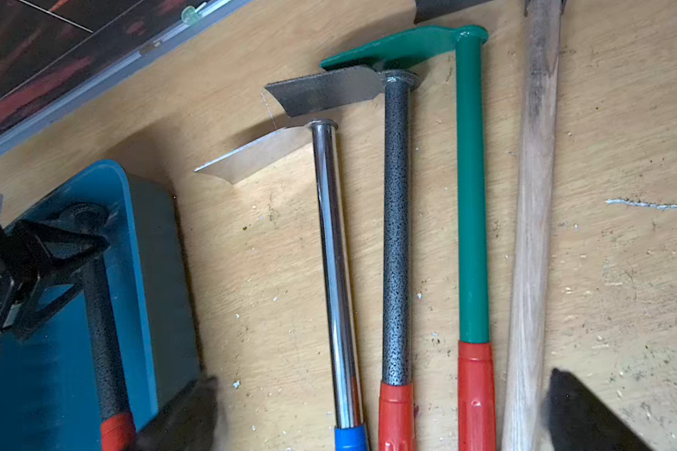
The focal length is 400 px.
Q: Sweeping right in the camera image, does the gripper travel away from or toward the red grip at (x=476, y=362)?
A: toward
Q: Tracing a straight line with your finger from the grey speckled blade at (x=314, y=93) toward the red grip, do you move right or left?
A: right
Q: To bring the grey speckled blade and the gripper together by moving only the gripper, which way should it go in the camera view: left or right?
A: left
